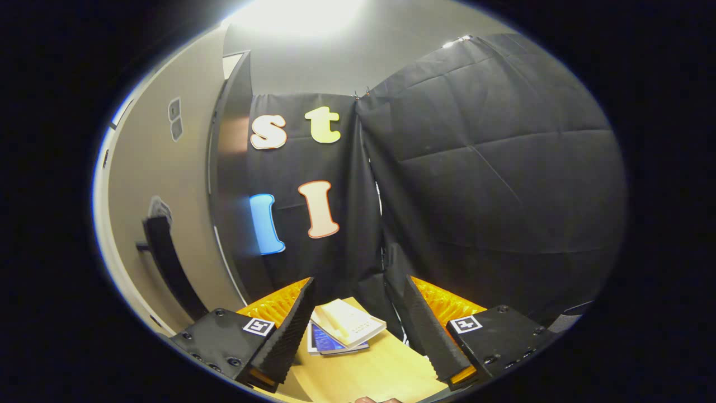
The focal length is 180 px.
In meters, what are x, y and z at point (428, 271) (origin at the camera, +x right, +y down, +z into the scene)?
(0.308, 0.335, 0.699)

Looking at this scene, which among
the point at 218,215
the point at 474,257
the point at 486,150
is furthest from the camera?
the point at 474,257

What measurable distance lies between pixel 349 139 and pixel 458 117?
0.654 metres

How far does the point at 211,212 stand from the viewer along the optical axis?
22.4cm

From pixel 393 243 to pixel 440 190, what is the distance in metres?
0.450

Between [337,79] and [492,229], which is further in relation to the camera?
[337,79]

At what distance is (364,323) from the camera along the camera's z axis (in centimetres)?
46.6

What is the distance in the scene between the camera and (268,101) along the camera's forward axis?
2.414 feet

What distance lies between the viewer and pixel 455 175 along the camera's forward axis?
0.513 meters

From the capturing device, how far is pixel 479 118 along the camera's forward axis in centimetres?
39.7

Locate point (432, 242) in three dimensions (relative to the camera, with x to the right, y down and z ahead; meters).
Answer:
(0.295, 0.170, 0.660)

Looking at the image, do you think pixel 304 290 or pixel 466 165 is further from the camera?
pixel 466 165

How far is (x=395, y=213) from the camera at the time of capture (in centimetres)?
83.4

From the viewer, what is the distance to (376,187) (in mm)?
954

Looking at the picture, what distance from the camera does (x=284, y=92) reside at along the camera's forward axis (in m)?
0.803

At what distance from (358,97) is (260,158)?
82.8 cm

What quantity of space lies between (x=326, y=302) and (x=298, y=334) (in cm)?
90.3

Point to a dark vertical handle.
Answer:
(170, 268)
